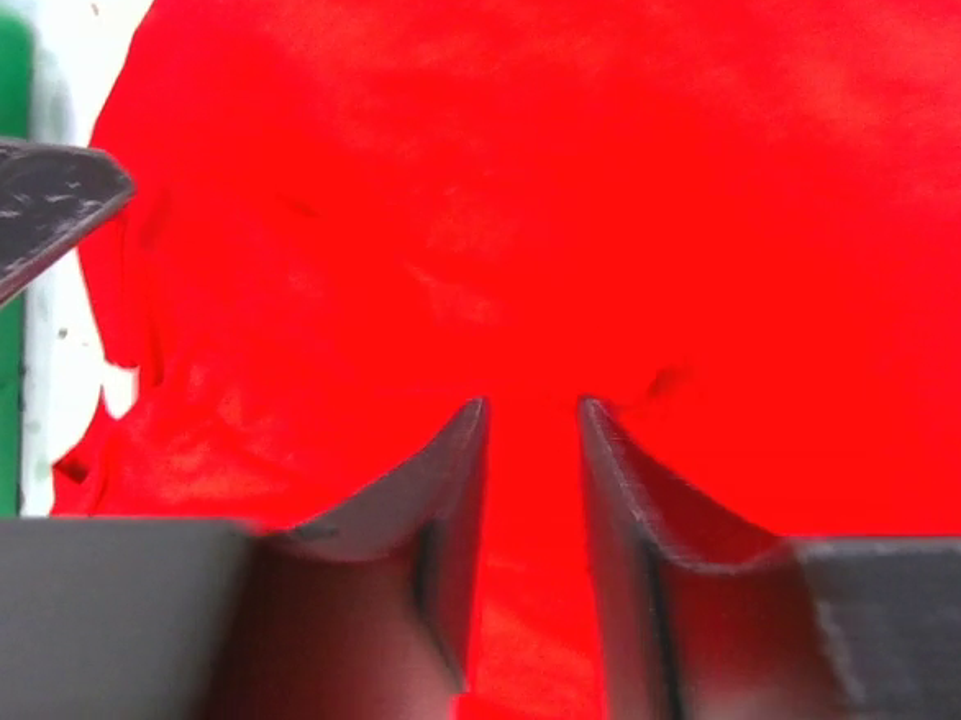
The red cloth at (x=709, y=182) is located 8.2 cm from the end effector's fingertips.
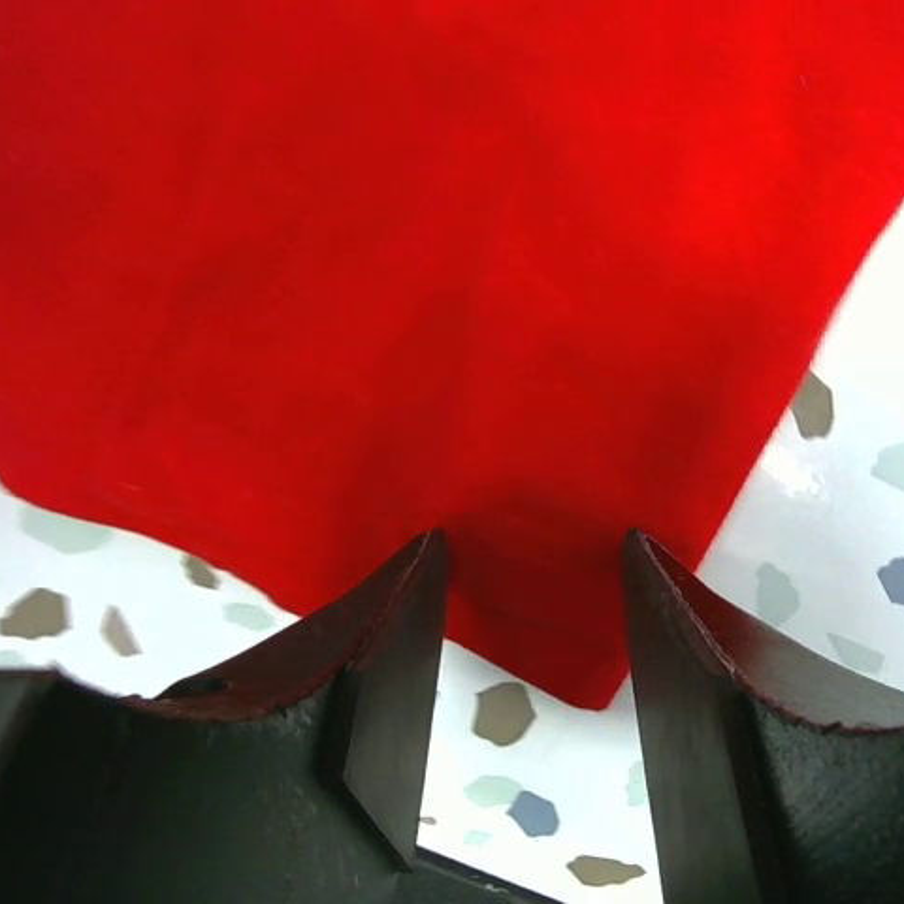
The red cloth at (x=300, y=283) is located 6.8 cm from the end effector's fingertips.
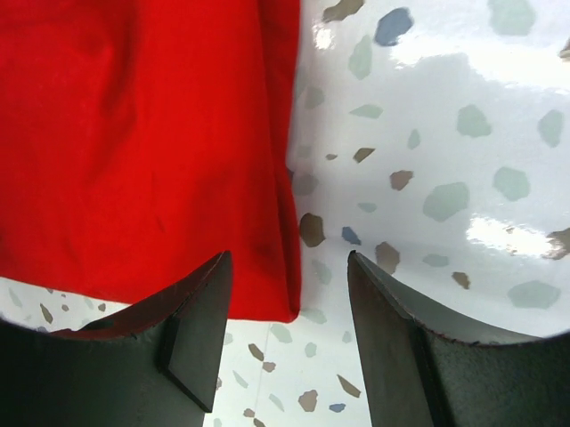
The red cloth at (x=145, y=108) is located 10.9 cm from the end effector's fingertips.
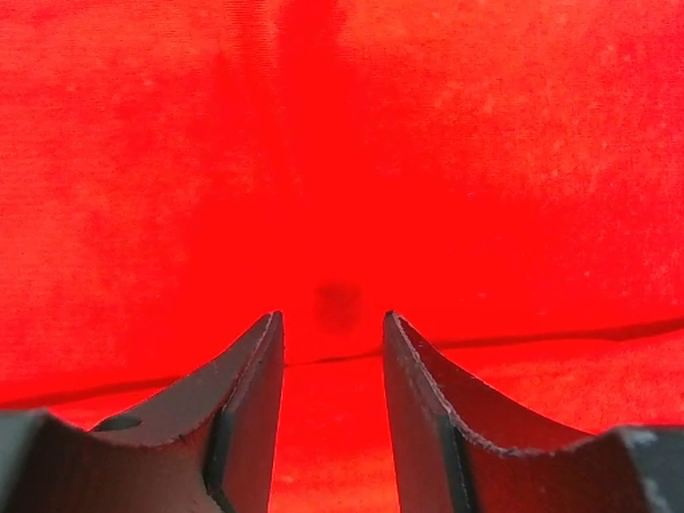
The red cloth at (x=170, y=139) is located 7.7 cm from the end effector's fingertips.
